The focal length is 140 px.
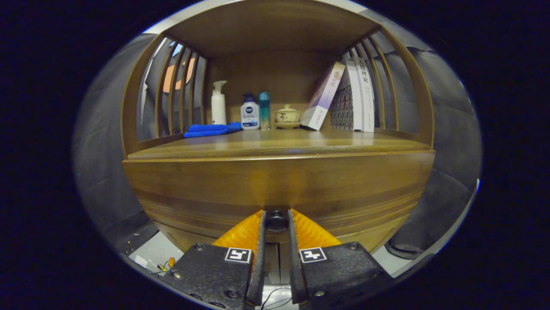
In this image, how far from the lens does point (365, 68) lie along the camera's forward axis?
0.248 meters

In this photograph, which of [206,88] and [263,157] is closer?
[263,157]

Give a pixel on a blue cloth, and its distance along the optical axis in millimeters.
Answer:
(211, 129), 328 millimeters

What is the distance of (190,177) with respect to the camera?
0.131 m

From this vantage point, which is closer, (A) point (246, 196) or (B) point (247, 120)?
(A) point (246, 196)

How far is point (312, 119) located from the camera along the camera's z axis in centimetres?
31.4

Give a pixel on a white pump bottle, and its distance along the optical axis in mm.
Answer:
(218, 103), 370 mm

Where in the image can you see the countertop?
(275, 146)

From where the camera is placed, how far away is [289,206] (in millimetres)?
137

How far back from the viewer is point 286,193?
13.3cm

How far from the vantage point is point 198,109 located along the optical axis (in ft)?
1.328

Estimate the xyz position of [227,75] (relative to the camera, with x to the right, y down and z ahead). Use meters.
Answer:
(-0.194, -0.351, 0.403)

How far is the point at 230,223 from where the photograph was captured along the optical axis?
0.146m

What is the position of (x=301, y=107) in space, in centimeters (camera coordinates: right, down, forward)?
(7.9, -19.7, 45.1)

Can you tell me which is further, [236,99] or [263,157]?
[236,99]

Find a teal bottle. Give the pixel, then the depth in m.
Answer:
(264,110), 0.427 m

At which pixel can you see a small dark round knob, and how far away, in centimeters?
(276, 219), 12.1 centimeters

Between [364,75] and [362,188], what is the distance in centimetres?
35.5

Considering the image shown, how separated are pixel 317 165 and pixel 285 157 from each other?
1.21 inches

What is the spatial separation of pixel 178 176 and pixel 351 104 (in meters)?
0.394

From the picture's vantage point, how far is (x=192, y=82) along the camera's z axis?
12.46 inches

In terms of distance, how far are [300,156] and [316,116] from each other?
0.748 ft

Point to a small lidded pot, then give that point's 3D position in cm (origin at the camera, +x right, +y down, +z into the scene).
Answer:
(287, 116), at (2.4, -13.4, 38.6)
